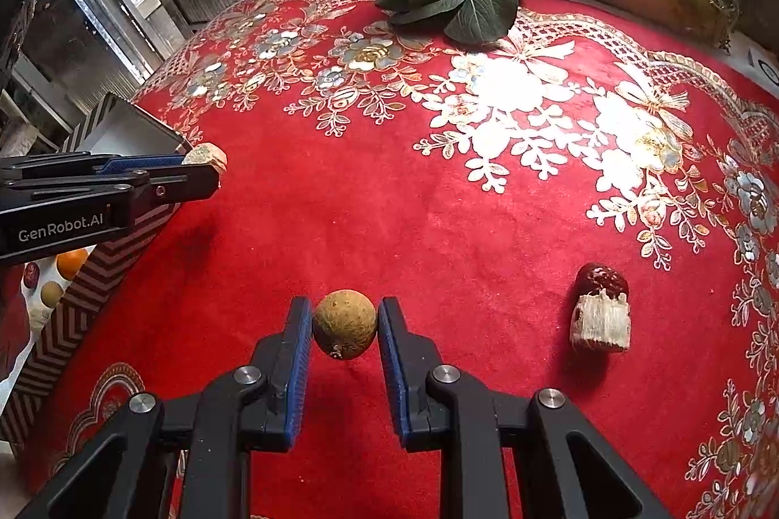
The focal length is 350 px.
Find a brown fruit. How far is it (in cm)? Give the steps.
Position in the image: (346, 314)
Edges: (345, 289), (345, 359)
Size in the image = 359 − 289 = 70 px
True size ≈ 2.5 cm
Depth = focal length × true size ÷ size in the image = 350 × 2.5 ÷ 70 = 12.5 cm
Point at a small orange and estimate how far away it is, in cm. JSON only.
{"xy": [70, 261], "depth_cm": 21.8}
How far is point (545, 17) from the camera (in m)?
0.23
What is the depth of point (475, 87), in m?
0.21
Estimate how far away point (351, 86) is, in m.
0.24
